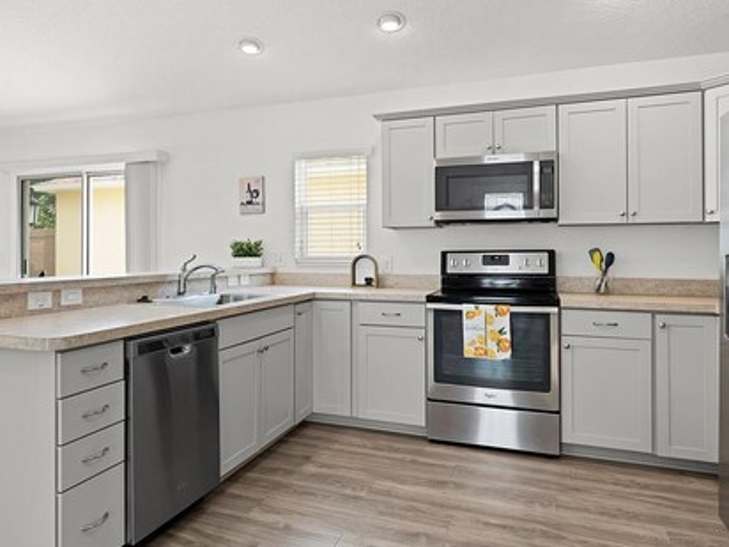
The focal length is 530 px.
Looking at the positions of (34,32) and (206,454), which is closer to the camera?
(206,454)

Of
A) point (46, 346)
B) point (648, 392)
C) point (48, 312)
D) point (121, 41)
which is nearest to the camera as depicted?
point (46, 346)

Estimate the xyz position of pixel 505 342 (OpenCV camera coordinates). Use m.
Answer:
(0.84, 0.42, 3.32)

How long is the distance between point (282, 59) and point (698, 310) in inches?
124

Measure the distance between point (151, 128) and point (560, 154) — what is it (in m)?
3.77

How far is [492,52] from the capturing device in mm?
3748

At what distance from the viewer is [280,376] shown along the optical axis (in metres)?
3.28

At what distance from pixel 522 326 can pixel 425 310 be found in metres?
0.60

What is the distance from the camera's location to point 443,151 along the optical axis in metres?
3.80

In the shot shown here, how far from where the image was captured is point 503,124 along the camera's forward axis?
12.1 feet

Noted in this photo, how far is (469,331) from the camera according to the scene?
337cm

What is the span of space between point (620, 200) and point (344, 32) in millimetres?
2140

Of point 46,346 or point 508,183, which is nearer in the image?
point 46,346

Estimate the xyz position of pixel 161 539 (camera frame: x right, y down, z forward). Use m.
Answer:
(-0.88, 1.13, 2.21)

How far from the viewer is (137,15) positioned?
11.4 ft

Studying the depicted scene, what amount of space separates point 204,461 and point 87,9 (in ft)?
10.2

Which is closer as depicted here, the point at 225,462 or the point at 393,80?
the point at 225,462

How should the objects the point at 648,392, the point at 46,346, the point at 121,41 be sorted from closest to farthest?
the point at 46,346, the point at 648,392, the point at 121,41

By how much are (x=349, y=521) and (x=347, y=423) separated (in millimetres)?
1329

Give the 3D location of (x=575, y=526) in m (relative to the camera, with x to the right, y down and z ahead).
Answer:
(0.93, 1.13, 2.48)

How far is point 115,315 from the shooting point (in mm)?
2293

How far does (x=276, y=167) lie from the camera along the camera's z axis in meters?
4.64

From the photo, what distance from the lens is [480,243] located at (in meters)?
4.07
